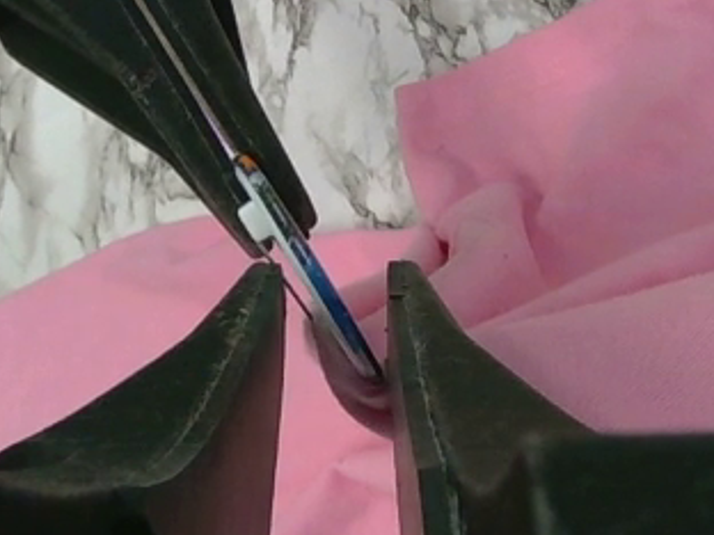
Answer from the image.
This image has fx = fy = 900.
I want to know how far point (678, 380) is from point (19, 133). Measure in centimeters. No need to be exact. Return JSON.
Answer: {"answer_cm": 43}
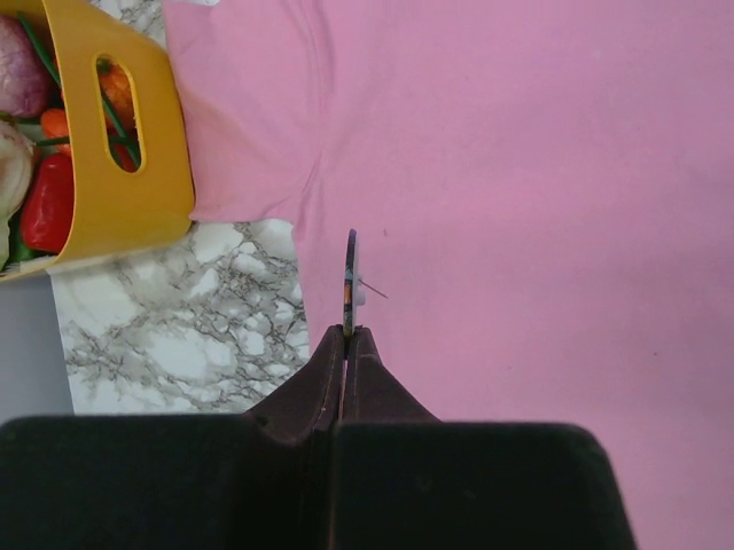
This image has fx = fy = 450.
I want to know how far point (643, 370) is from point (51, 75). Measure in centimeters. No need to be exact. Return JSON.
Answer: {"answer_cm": 47}
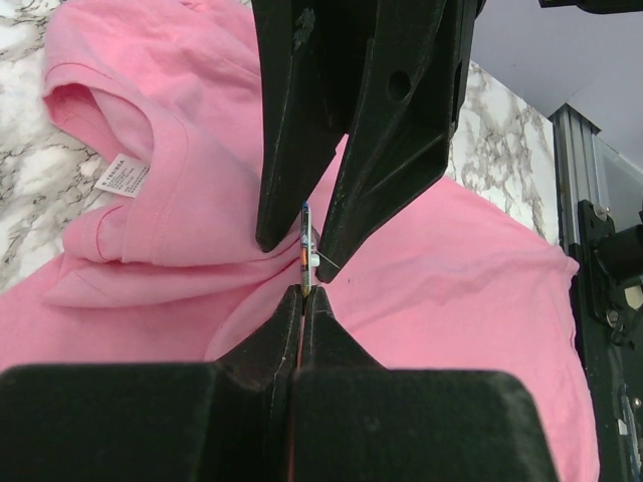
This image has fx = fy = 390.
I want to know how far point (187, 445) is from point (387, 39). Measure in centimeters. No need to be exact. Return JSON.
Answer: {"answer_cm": 13}
